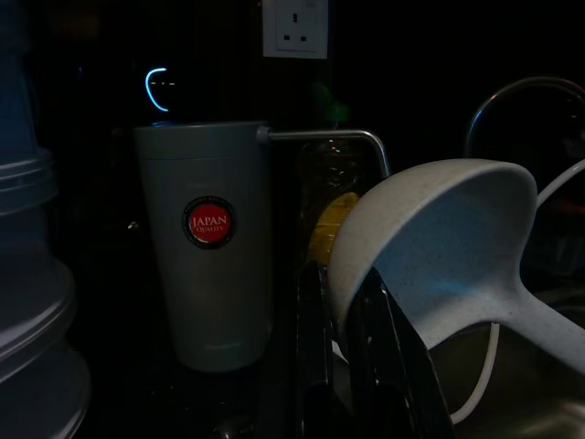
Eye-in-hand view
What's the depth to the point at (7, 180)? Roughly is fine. 9 inches
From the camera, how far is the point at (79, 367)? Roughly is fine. 13 inches
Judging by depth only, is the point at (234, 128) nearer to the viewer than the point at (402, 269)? No
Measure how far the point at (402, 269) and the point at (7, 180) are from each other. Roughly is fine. 9 inches
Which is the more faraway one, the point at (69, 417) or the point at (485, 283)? The point at (69, 417)
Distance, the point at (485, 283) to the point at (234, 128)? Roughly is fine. 9 inches
